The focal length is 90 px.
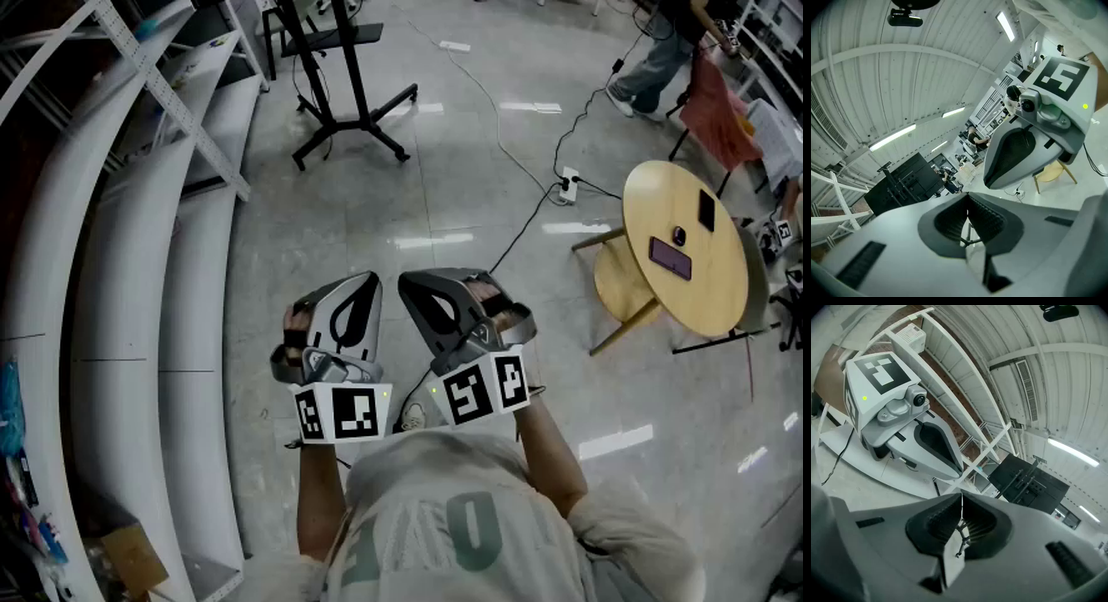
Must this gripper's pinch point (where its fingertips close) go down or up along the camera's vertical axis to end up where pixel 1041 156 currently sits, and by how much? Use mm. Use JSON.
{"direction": "up", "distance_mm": 44}

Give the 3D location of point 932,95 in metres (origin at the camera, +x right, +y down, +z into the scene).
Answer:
(-0.736, -1.387, 2.052)

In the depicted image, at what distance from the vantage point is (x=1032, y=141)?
0.09 meters

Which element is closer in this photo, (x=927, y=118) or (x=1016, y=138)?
(x=1016, y=138)

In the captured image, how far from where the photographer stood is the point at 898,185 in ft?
3.34

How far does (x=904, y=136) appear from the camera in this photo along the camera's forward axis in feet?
8.09

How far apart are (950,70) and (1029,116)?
8.214 feet

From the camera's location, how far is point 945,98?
249.6 cm

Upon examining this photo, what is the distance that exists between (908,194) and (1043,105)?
145.5cm

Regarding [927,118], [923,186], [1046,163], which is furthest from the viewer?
[927,118]

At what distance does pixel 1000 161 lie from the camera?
0.383 ft

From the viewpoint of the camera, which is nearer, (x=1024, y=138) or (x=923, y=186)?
(x=1024, y=138)

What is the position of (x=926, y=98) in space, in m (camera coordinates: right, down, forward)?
(-0.851, -1.279, 2.006)

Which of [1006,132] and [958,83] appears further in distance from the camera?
[958,83]

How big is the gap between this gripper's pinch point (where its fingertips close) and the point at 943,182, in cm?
128.8

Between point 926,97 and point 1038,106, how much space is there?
2.47 metres

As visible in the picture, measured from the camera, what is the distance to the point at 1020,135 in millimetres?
108

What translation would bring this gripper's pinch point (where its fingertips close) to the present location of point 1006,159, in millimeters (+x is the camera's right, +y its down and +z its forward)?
(51, -37, 7)

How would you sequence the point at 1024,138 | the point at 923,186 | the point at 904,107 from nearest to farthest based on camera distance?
the point at 1024,138 → the point at 923,186 → the point at 904,107

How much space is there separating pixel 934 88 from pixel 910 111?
816mm

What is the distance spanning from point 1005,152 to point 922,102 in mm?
2464

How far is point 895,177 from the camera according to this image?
107.7 centimetres

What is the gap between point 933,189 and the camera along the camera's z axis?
3.901 ft

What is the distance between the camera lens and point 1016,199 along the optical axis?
1.06 meters

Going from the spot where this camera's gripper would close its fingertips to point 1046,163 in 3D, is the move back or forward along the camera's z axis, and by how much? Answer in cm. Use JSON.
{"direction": "back", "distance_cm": 4.0}

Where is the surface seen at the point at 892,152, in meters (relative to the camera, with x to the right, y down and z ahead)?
(-2.217, 0.143, 2.537)

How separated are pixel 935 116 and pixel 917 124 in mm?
645
